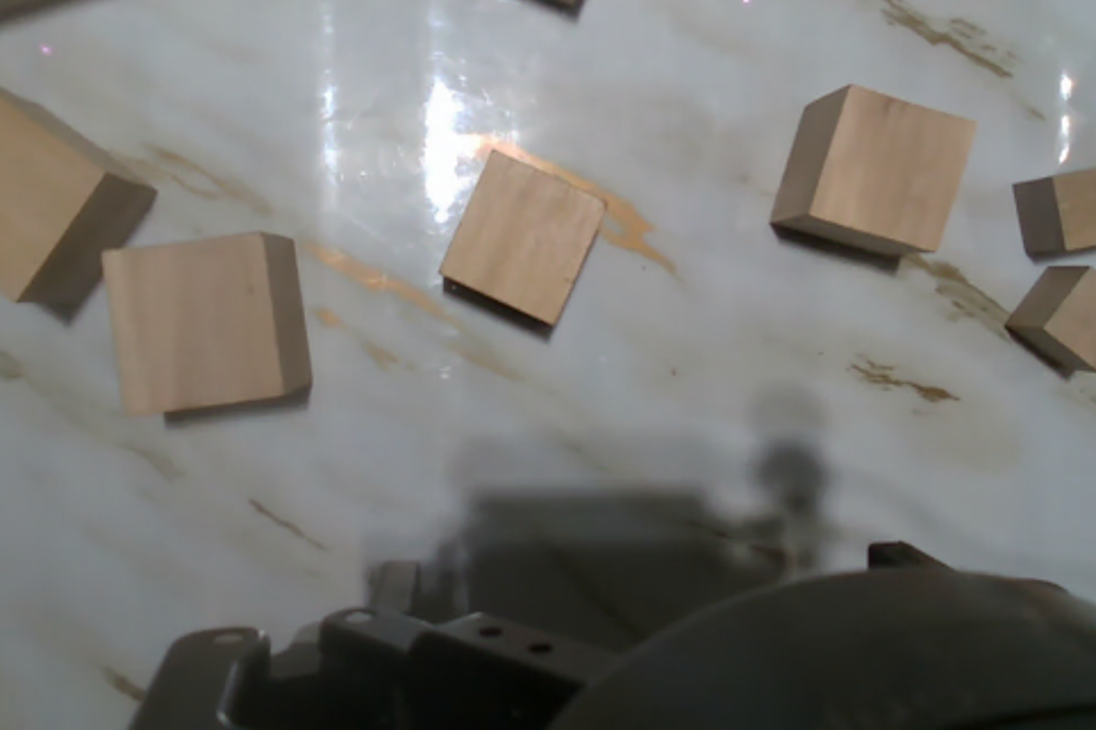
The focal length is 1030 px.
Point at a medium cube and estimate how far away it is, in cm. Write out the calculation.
Pixel: (524, 235)
Edges: (495, 302), (552, 173)
Apparent span = sqrt((552 - 495)^2 + (302 - 173)^2) = 141 px
Real span: about 5.2 cm
Depth = focal length * real span / apparent span = 1030 * 5.2 / 141 = 38.0 cm
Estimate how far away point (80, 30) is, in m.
0.425
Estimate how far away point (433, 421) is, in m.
0.429
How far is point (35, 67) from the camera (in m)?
0.426
